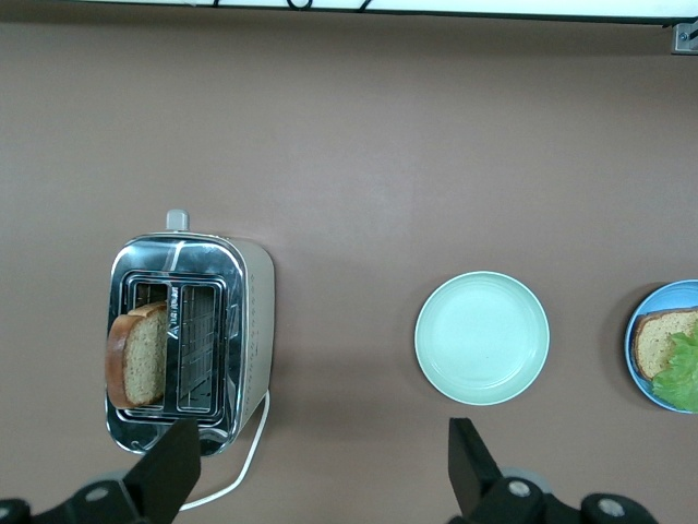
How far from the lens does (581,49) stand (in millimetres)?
630

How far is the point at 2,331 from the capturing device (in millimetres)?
644

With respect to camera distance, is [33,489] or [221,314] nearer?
[221,314]

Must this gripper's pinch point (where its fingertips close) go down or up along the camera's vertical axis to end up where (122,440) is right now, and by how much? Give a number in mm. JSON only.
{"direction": "down", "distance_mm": 131}

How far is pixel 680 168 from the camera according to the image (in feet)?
2.08

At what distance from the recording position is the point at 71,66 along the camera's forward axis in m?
0.63

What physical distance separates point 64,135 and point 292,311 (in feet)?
1.44

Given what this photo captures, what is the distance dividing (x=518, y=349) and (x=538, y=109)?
363mm

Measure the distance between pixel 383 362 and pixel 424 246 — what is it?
0.19m

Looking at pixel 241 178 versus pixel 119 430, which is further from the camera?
pixel 241 178

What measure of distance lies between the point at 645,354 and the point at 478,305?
0.823 ft

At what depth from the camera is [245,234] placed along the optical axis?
0.64 m

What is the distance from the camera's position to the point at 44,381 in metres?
0.65

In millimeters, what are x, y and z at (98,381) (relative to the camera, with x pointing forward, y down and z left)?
(646, 177, 391)

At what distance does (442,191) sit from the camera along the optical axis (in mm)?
636

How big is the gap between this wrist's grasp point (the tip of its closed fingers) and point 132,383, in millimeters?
349

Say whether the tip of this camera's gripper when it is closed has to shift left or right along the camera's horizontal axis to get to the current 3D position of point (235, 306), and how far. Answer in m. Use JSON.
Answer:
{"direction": "left", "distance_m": 0.118}

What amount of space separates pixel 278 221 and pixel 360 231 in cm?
12.5

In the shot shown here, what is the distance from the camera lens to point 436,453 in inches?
25.42

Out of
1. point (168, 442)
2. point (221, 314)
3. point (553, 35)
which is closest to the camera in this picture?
point (168, 442)

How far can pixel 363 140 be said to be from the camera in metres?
0.64

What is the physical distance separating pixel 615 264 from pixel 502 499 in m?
0.65

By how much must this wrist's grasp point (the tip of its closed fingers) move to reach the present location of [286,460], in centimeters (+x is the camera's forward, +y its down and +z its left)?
(48.3, 23.5, 9.2)

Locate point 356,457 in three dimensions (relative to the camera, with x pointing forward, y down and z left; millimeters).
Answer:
(646, 294, -5)

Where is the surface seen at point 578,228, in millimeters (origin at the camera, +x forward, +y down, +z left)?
(637, -57, -343)

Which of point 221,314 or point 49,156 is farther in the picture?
point 49,156

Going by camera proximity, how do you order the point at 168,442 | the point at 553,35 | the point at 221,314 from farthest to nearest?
the point at 553,35 > the point at 221,314 > the point at 168,442
